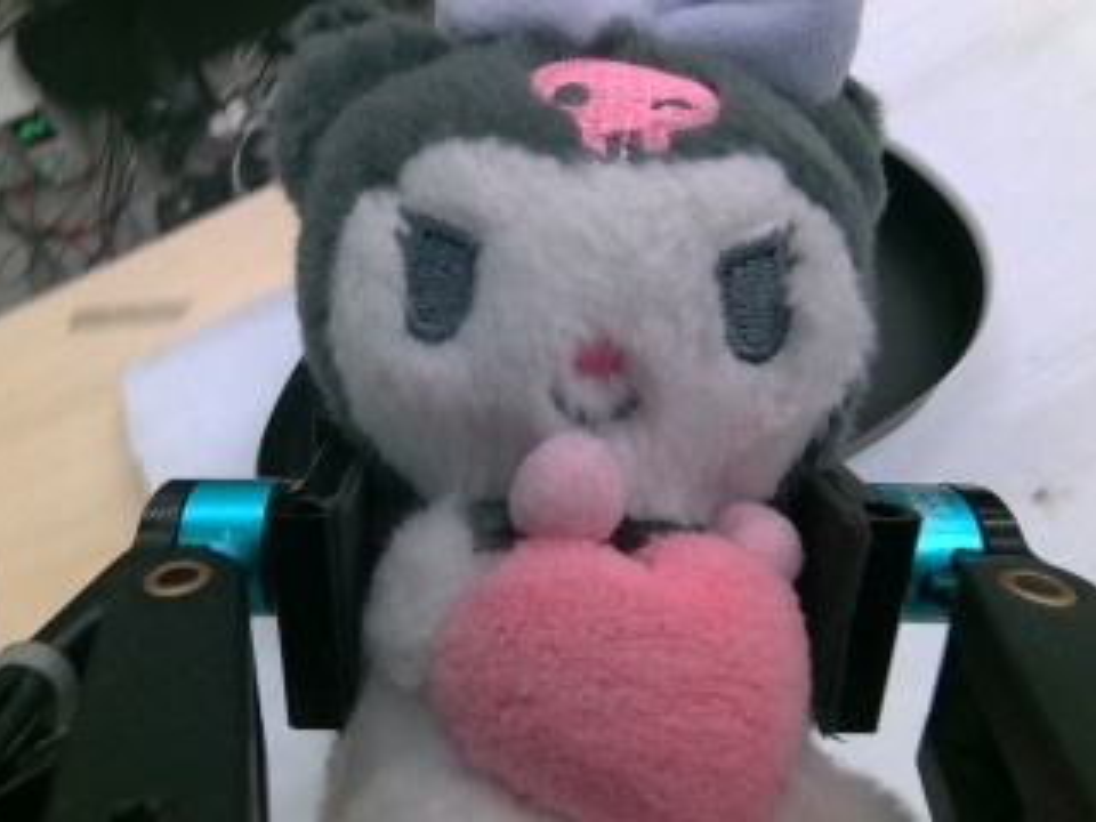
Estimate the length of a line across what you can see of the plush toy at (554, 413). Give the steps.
Physical size ≈ 5.5 cm
Edge pixels: (342, 421), (855, 404)
Size in pixels = sqrt((855 - 342)^2 + (421 - 404)^2) = 513 px
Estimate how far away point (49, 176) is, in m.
1.319
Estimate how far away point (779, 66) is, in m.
0.079
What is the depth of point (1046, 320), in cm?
29.9
